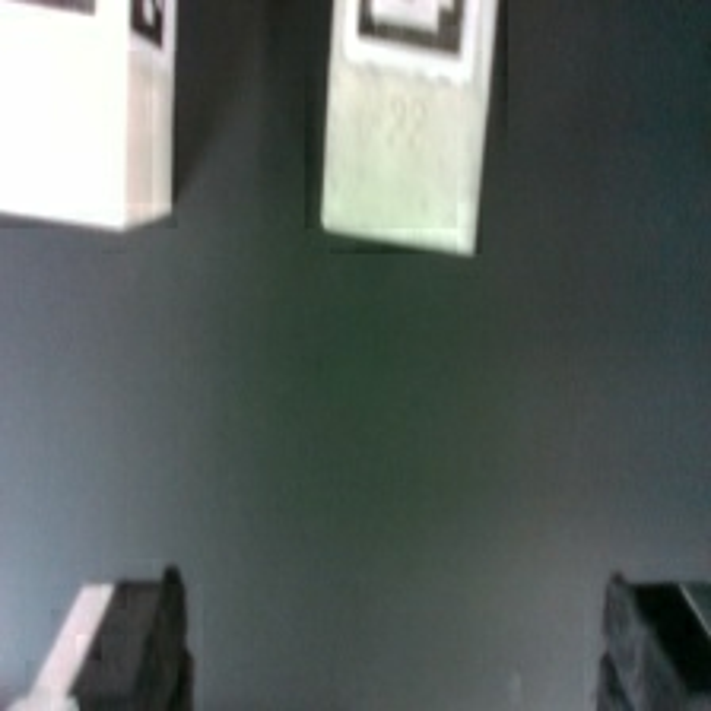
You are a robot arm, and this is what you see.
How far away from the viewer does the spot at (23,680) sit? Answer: ~5.4 in.
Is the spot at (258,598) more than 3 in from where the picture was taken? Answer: Yep.
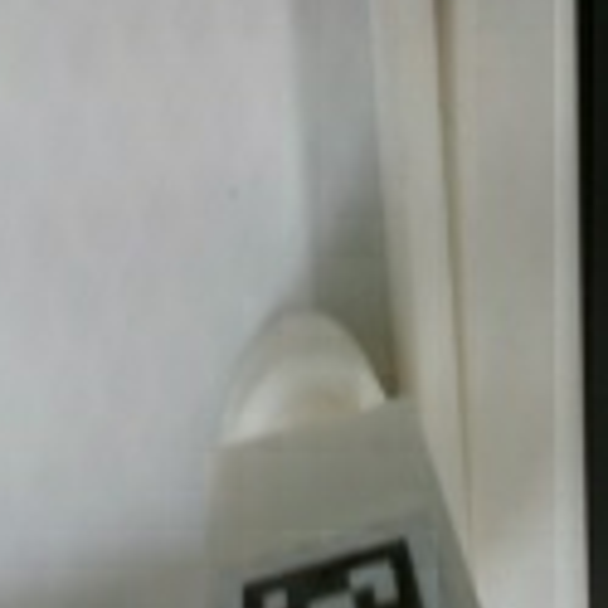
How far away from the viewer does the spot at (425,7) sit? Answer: ~4.8 in.
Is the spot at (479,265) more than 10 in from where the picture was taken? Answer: Nope.
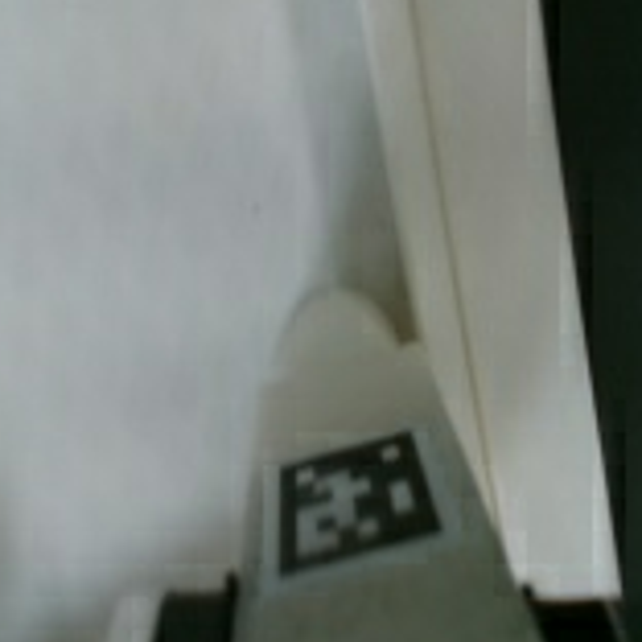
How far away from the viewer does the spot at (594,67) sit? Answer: ~5.5 in.
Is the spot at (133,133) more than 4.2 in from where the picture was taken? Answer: Yep.
